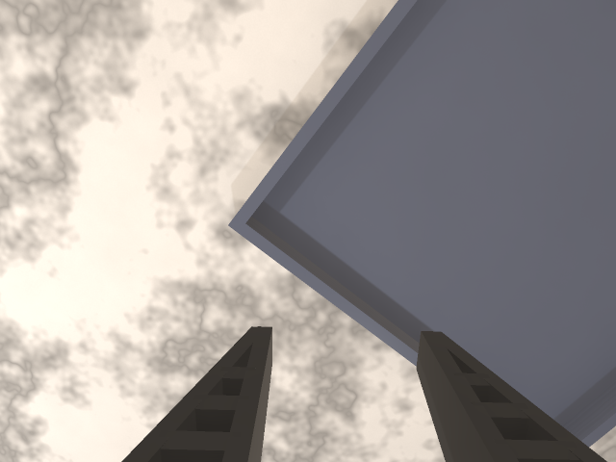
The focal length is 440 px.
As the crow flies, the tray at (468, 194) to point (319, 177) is 9.0 cm.
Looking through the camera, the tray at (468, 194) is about 26.2 cm away.
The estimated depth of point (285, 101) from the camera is 25.6 cm.
